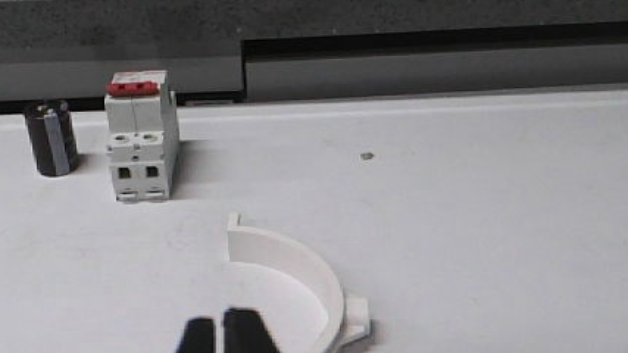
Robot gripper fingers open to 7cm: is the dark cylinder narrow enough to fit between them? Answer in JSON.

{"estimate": true}

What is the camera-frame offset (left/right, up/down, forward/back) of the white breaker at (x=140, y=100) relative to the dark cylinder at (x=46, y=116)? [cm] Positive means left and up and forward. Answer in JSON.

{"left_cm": -6.6, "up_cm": 0.7, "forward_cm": -3.6}

